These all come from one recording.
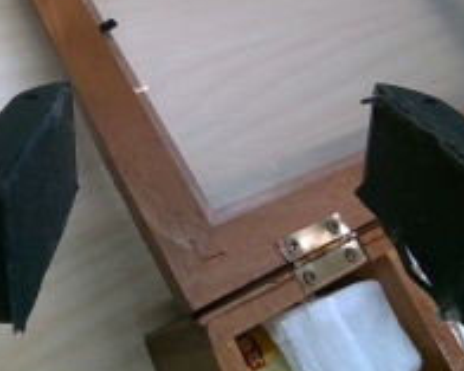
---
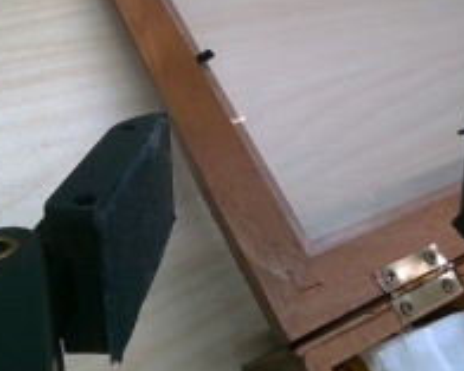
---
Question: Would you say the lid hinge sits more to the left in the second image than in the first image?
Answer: No.

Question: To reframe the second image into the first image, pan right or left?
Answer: Right.

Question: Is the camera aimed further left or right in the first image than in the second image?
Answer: Right.

